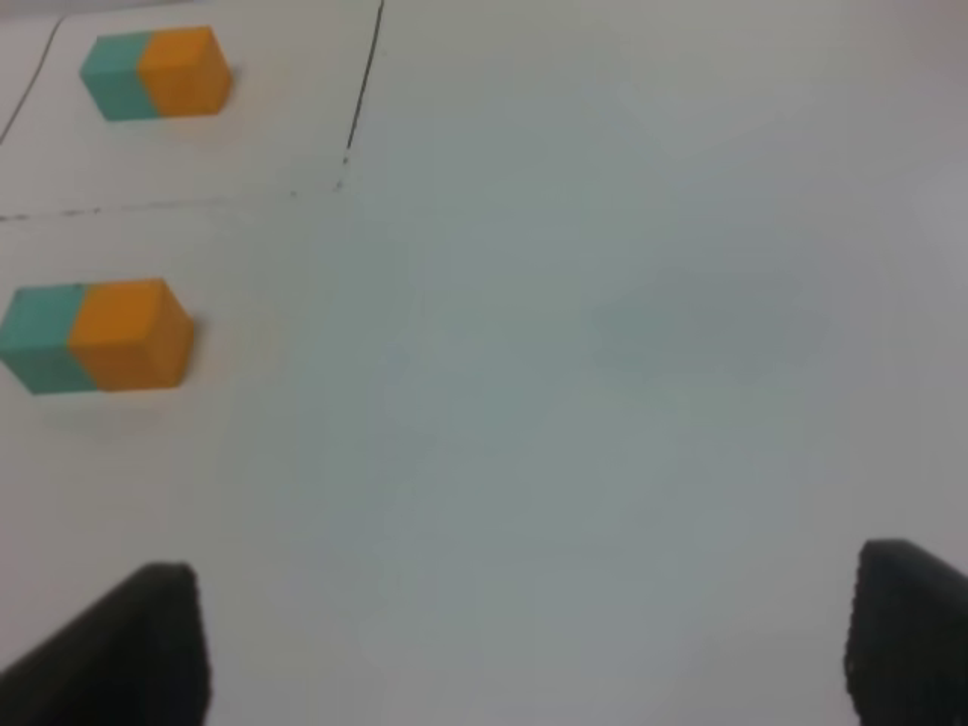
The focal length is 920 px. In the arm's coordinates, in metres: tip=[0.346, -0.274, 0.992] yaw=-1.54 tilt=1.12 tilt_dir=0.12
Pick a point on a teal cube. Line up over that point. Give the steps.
Teal cube: at (35, 328)
Going straight down, the gripper lands: below the picture
Offset right in the picture: about -0.245 m
Offset up in the picture: about 0.258 m
Picture right, in the arm's axes = (cos(yaw), sin(yaw)) = (cos(-1.54), sin(-1.54)) = (0.031, -1.000)
Picture up, in the arm's axes = (-sin(yaw), cos(yaw)) = (1.000, 0.031)
Move = offset right * picture right + offset up * picture up = -0.245 * (0.031, -1.000) + 0.258 * (1.000, 0.031) = (0.250, 0.253) m
New position = tip + move = (0.346, -0.274) + (0.250, 0.253) = (0.596, -0.021) m
Length of the move = sqrt(0.250^2 + 0.253^2) = 0.356 m
Lined up to begin with (within 0.02 m)? 0.356 >= 0.02, so no
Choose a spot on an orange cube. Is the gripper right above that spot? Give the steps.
Orange cube: at (132, 333)
Going straight down, the gripper lands: below the picture
Offset right in the picture: about -0.194 m
Offset up in the picture: about 0.246 m
Picture right, in the arm's axes = (cos(yaw), sin(yaw)) = (cos(-1.54), sin(-1.54)) = (0.031, -1.000)
Picture up, in the arm's axes = (-sin(yaw), cos(yaw)) = (1.000, 0.031)
Move = offset right * picture right + offset up * picture up = -0.194 * (0.031, -1.000) + 0.246 * (1.000, 0.031) = (0.240, 0.202) m
New position = tip + move = (0.346, -0.274) + (0.240, 0.202) = (0.586, -0.072) m
Length of the move = sqrt(0.240^2 + 0.202^2) = 0.314 m
Lined up (within 0.02 m)? 0.314 >= 0.02, so no
